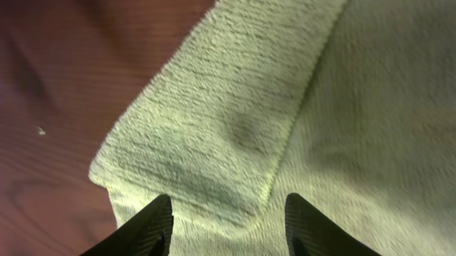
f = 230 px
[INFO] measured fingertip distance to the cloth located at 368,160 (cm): 6.9
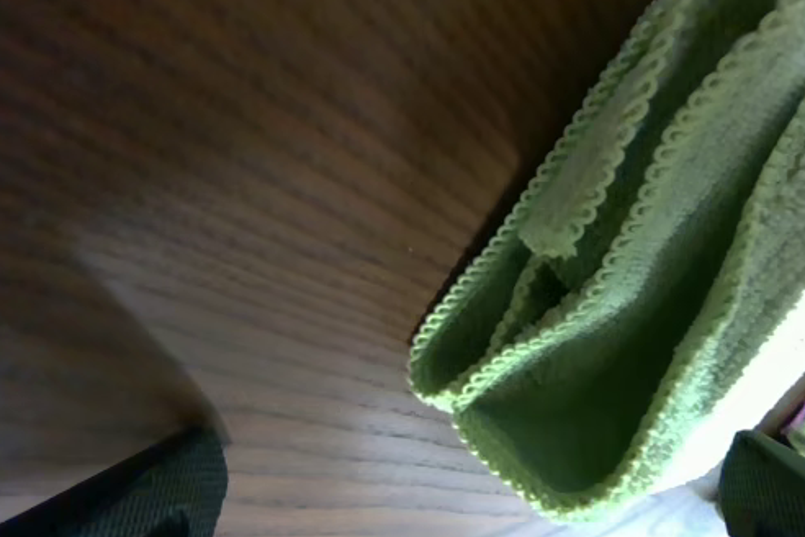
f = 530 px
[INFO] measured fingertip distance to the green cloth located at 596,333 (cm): 3.3
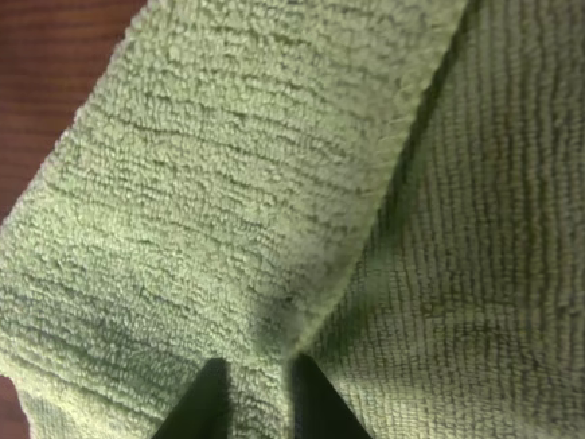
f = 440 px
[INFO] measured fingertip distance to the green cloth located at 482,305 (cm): 4.9
